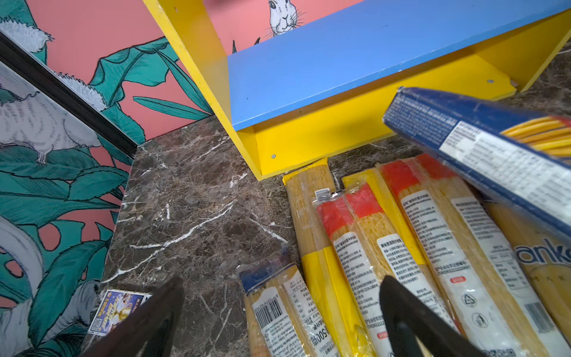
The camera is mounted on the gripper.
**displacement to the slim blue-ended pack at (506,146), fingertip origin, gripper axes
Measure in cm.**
Right: 14.7 centimeters, up: 4.4 centimeters, forward: 6.1 centimeters.

